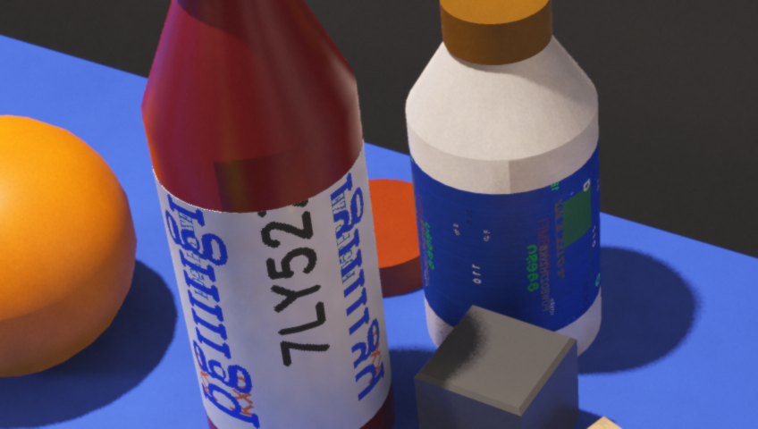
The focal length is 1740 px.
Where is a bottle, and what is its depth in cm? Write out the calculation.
Position in the image: (506, 172)
Endpoints: (412, 179), (599, 176)
Span in the image = sqrt((599 - 412)^2 + (179 - 176)^2) = 187 px
Real span ≈ 5.3 cm
Distance = focal length * real span / span in the image = 1740 * 5.3 / 187 = 49.3 cm
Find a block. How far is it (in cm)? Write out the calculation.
Position in the image: (499, 377)
Endpoints: (423, 366), (576, 366)
Span in the image = 576 - 423 = 153 px
Real span ≈ 4.4 cm
Distance = focal length * real span / span in the image = 1740 * 4.4 / 153 = 50.0 cm
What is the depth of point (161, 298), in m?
0.56
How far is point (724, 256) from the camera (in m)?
0.55
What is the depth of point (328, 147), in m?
0.43
